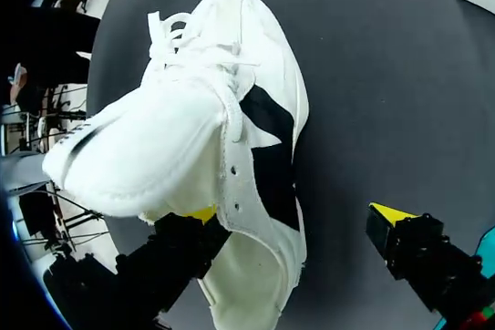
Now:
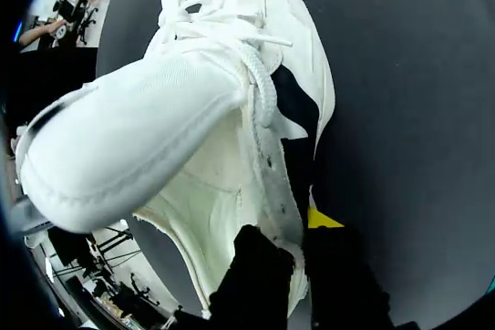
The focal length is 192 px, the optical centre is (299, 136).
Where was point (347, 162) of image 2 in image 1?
[323, 181]
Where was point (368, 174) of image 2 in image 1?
[341, 193]
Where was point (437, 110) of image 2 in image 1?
[411, 145]
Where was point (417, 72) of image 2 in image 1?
[399, 109]
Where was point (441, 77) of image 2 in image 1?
[421, 116]
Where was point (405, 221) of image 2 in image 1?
[369, 239]
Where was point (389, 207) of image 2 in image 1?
[356, 225]
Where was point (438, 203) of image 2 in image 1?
hidden
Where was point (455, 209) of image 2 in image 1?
hidden
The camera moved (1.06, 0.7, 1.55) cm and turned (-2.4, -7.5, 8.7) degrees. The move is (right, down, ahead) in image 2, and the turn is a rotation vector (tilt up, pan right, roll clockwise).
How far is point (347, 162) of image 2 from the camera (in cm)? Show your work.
Same point in image 1: (323, 181)
Lens distortion: small
With the camera's turn undone = (323, 181) rotated by (2.4, 7.5, -8.7) degrees = (355, 168)
Shift in x = 355 - 347 = 8 px, too small to triangulate
Estimated depth ≈ 16.3 cm
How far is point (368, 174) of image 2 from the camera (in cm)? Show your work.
Same point in image 1: (341, 193)
Lens distortion: small
With the camera's turn undone = (341, 193) rotated by (2.4, 7.5, -8.7) degrees = (375, 177)
Shift in x = 375 - 368 = 7 px, too small to triangulate
Estimated depth ≈ 16.1 cm
